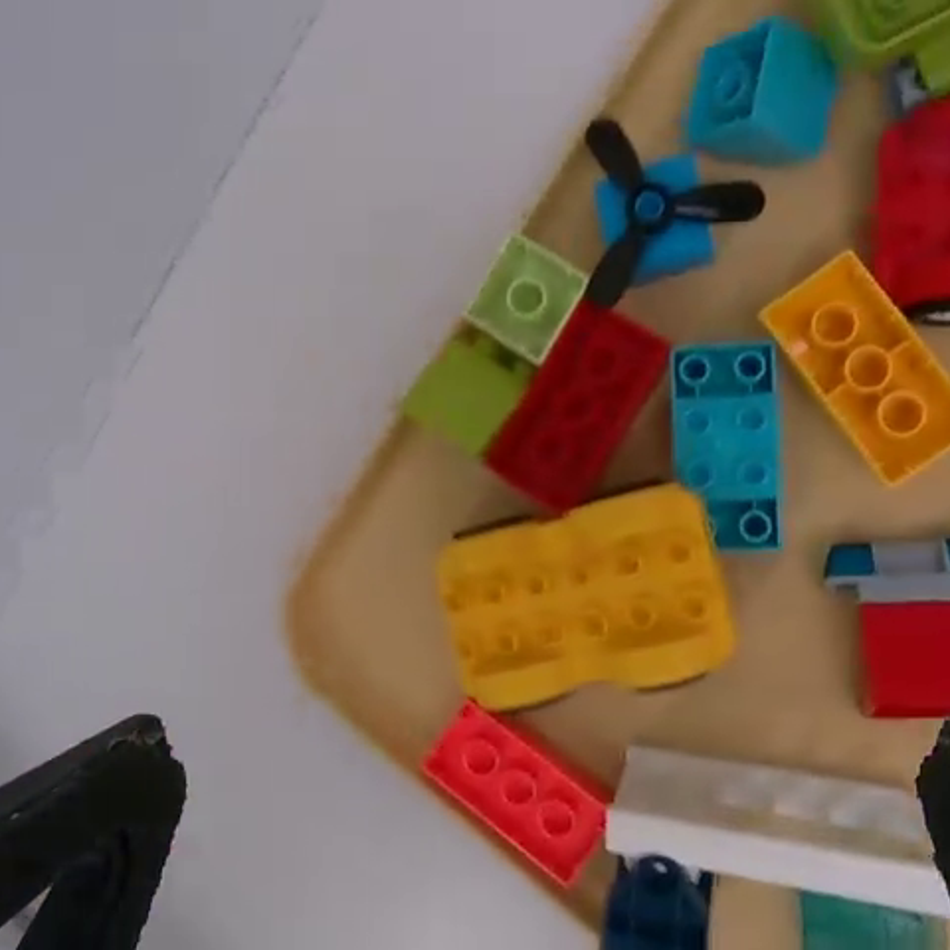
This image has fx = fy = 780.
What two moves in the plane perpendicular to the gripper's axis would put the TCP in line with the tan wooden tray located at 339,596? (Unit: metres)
left: 0.078 m, down: 0.096 m
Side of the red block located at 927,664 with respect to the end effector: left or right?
right
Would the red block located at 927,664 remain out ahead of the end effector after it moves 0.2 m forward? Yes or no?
no
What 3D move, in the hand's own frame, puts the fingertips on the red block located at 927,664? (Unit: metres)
right: 0.108 m, down: 0.068 m, forward: 0.102 m
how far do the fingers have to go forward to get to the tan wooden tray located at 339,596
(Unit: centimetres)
17.5 cm
